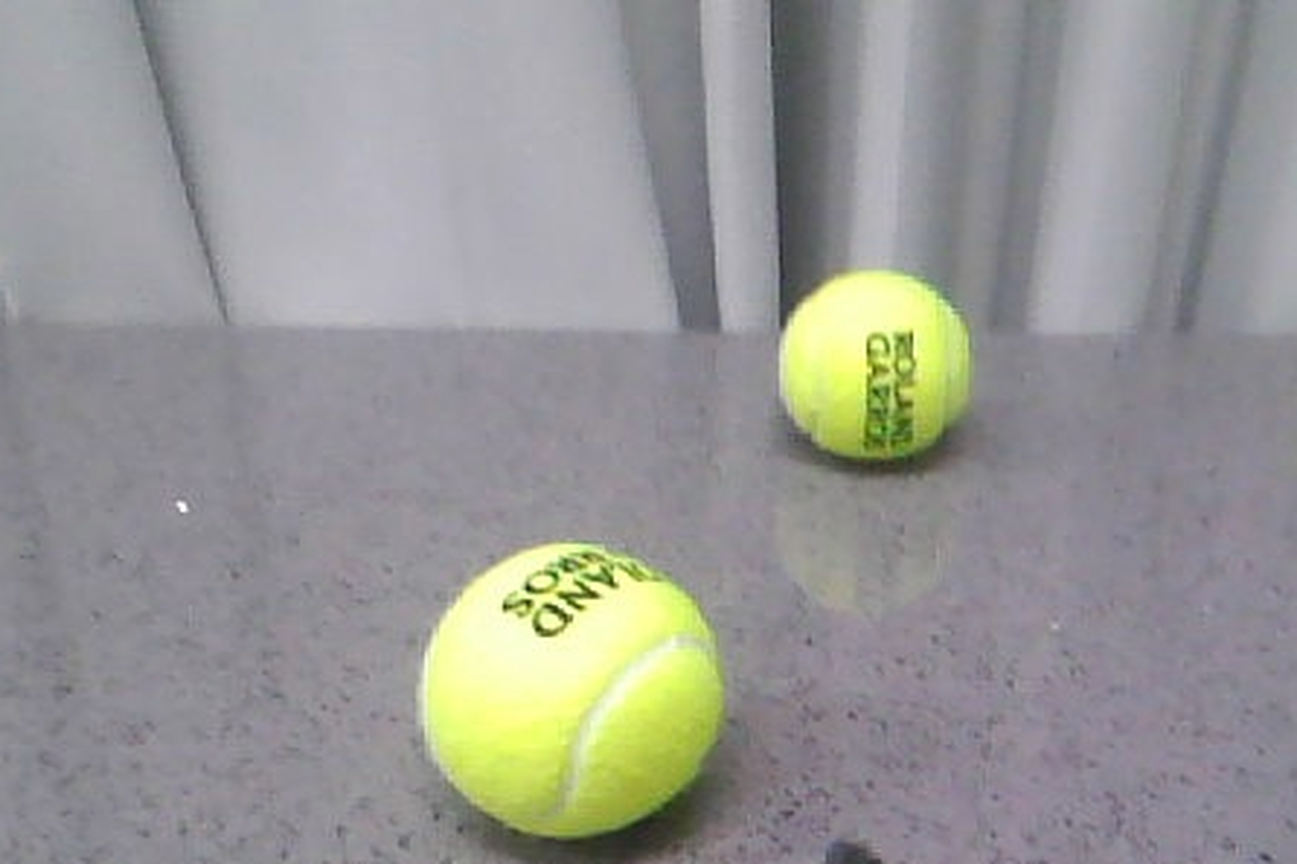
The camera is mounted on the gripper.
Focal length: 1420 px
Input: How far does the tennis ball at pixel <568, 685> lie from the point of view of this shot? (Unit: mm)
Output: 301 mm.
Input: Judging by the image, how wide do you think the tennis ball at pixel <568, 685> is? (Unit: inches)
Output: 2.6 in.
